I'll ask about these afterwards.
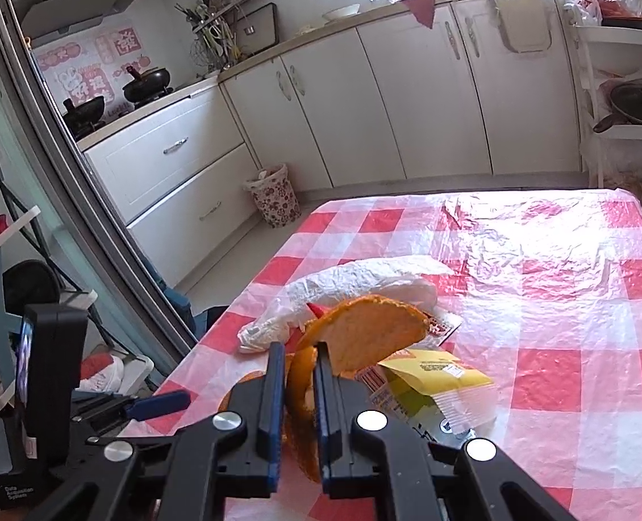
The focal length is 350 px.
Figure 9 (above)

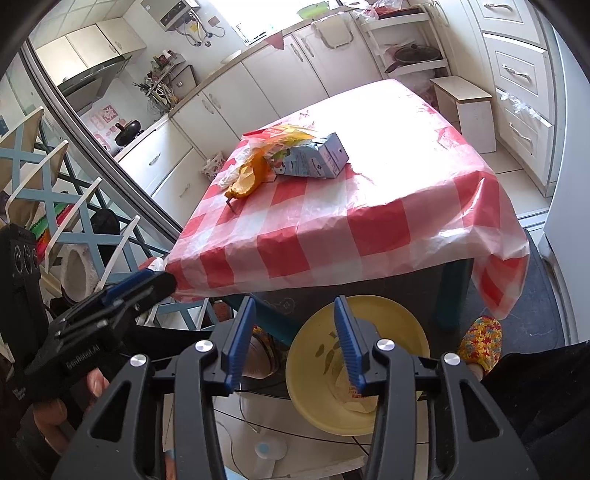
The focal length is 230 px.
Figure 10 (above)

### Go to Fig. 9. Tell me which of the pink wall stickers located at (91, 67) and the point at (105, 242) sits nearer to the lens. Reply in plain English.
The point at (105, 242) is nearer the lens.

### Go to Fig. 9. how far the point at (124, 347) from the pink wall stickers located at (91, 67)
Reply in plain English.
It comes to 165.7 cm.

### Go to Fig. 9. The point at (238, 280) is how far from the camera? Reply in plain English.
Maybe 136.8 cm.

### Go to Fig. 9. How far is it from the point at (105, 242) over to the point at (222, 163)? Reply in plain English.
About 104.7 cm.

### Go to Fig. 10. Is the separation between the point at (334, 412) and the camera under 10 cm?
no

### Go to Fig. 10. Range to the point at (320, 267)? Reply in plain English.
24.0 cm, roughly.

